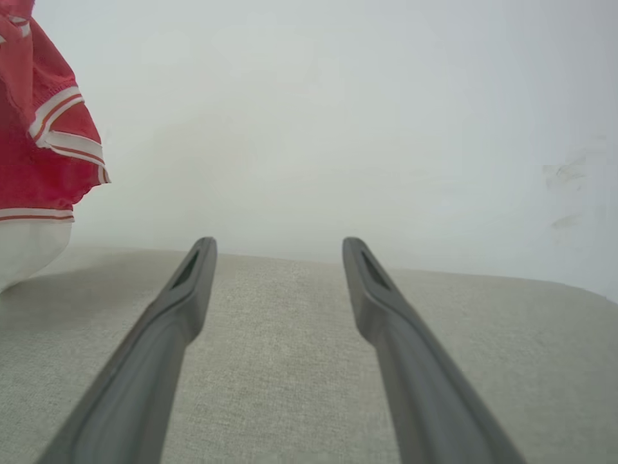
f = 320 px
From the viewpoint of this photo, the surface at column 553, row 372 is 28.4 cm away.
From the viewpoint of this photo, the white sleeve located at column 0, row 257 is 28.6 cm away.
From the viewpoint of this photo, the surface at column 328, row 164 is 57.3 cm away.
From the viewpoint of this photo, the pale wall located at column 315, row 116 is 54.5 cm away.
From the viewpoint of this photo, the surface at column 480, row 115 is 52.7 cm away.
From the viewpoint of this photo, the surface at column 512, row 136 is 53.4 cm away.
